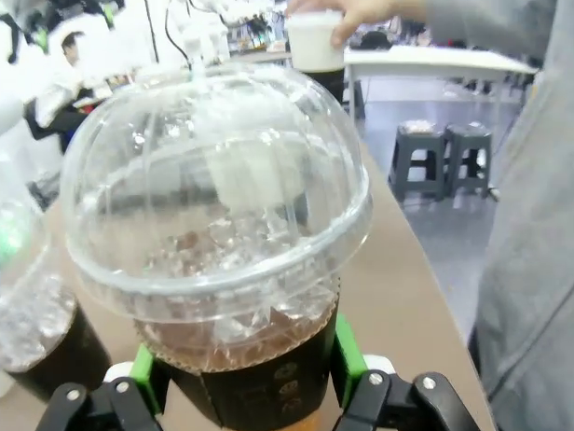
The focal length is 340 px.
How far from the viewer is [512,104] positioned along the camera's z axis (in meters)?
3.582

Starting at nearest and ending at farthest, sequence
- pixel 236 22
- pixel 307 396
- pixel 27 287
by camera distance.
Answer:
1. pixel 307 396
2. pixel 27 287
3. pixel 236 22

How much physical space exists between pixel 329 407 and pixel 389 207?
0.842ft

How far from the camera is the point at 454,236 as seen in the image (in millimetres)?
1694

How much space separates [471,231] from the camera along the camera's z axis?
1.709 m

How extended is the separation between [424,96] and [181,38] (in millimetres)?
3401

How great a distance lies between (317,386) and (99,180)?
9.4 cm

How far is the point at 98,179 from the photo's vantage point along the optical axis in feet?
0.256

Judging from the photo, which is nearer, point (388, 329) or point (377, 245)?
point (388, 329)

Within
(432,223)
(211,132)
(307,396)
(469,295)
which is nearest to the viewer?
(211,132)

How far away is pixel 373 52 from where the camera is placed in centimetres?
166.8

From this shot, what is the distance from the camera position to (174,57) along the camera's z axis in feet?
7.175

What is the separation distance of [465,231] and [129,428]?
195.2cm

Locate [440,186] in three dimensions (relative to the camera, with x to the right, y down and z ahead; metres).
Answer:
(0.976, -0.192, 2.003)

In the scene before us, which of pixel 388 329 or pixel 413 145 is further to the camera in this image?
pixel 413 145

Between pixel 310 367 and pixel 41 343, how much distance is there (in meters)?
0.149

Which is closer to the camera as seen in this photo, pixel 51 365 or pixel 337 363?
pixel 337 363

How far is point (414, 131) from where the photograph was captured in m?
1.868

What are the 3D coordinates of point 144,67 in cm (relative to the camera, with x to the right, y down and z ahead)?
(-101.3, -106.6, 212.0)

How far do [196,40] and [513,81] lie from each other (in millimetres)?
4706

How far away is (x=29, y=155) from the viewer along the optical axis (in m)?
2.520

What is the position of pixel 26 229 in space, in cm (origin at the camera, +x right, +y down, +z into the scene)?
(-13.3, 0.6, 13.7)

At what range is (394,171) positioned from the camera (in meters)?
2.036
